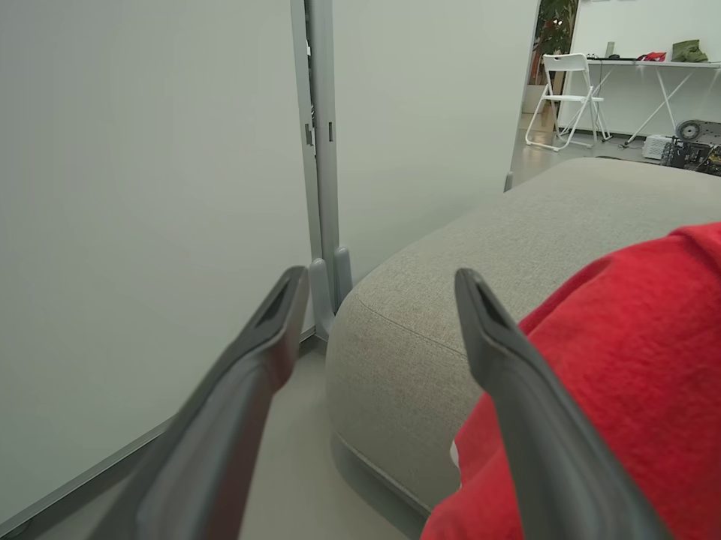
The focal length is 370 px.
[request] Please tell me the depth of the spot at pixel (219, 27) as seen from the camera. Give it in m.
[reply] 0.470
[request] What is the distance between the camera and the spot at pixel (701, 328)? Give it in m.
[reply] 0.101
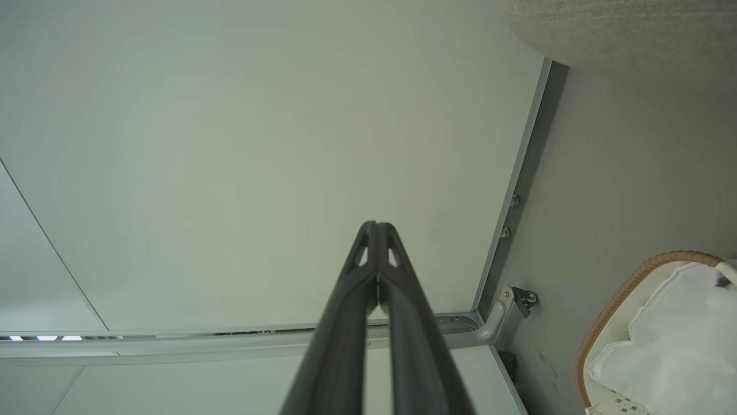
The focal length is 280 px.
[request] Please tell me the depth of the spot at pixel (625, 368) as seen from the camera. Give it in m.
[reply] 0.378
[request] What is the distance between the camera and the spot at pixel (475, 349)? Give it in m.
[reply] 0.783
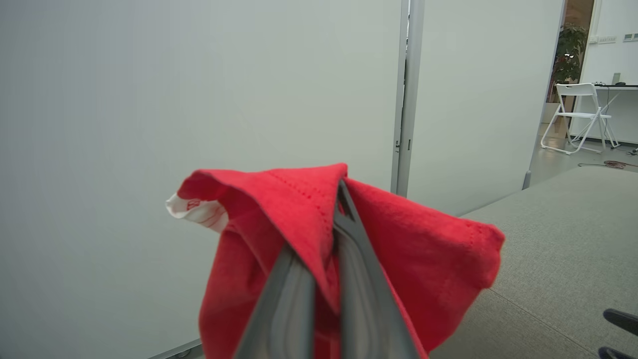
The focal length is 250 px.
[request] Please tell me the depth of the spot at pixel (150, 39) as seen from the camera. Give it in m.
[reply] 0.388
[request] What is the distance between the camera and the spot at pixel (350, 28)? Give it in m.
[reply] 0.568
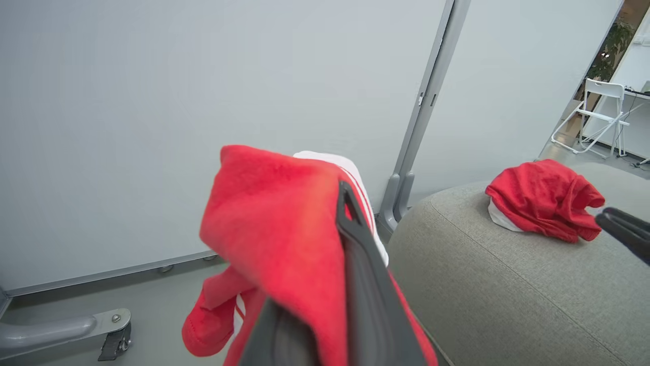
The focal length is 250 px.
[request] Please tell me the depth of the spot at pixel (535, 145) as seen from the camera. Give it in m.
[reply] 1.174
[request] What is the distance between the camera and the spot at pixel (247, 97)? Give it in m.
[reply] 0.476
